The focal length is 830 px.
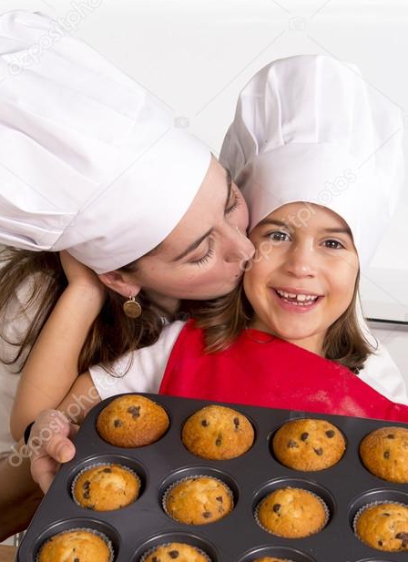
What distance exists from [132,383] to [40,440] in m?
0.24

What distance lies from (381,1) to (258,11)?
39cm

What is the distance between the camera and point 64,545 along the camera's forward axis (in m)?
0.88

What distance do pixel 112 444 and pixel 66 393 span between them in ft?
0.76

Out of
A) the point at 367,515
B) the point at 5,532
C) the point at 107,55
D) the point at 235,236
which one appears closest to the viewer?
the point at 367,515

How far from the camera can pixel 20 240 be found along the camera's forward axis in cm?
115

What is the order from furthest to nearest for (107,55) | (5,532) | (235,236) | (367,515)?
(107,55) > (5,532) > (235,236) > (367,515)

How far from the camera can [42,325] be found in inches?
54.3

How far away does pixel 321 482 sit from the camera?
3.27 feet

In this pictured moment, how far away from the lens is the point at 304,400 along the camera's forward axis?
1209 mm

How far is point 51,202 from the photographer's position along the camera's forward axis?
109 cm

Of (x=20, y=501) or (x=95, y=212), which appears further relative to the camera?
(x=20, y=501)

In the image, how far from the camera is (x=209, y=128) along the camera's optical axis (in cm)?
277

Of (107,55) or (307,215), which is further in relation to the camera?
(107,55)

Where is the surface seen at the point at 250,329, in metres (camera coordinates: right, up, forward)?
(0.07, -0.08, 1.33)

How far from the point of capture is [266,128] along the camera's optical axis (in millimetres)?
1324

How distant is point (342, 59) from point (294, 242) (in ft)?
5.04

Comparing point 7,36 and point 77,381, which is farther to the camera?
point 77,381

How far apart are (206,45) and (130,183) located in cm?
174

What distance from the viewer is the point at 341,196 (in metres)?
1.22

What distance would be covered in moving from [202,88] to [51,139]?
1.77m

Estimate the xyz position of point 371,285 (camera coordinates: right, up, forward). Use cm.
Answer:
(47, -1, 232)

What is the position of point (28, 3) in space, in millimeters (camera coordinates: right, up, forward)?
(-591, 939, 2844)
